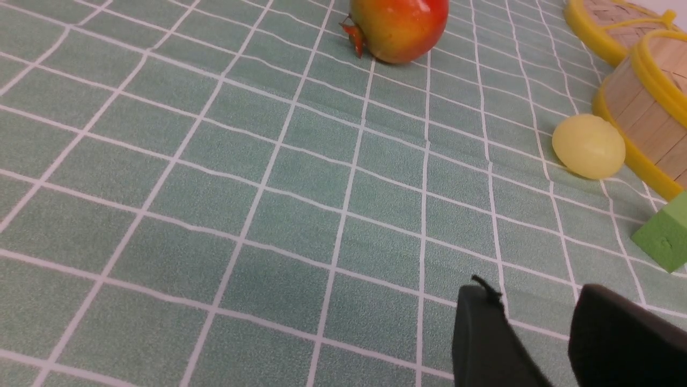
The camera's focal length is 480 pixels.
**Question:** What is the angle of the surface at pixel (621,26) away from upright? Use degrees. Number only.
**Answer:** 77

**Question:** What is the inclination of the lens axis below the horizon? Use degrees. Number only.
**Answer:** 44

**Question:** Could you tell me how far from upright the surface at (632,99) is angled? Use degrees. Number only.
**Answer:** 3

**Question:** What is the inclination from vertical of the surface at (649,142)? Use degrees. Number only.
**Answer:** 3

